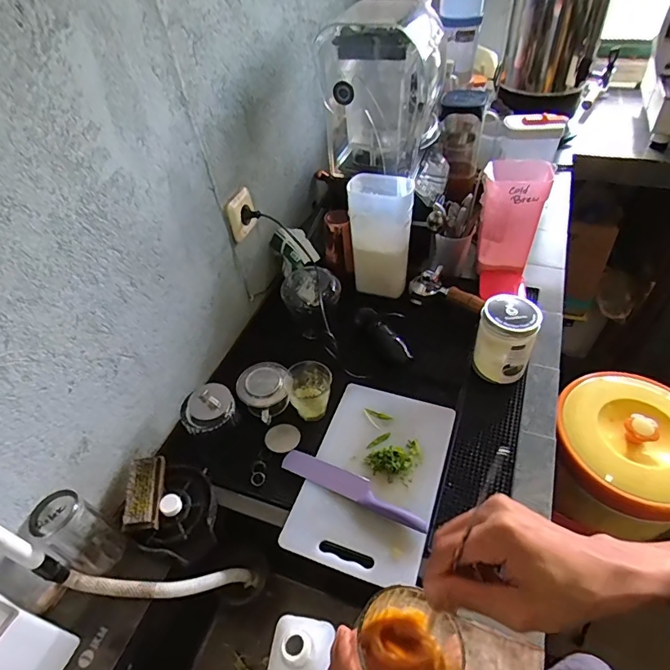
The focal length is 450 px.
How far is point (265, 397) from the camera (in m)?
0.752
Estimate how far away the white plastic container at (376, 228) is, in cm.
92.6
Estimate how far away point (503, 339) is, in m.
0.731
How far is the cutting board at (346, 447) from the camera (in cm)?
69.4
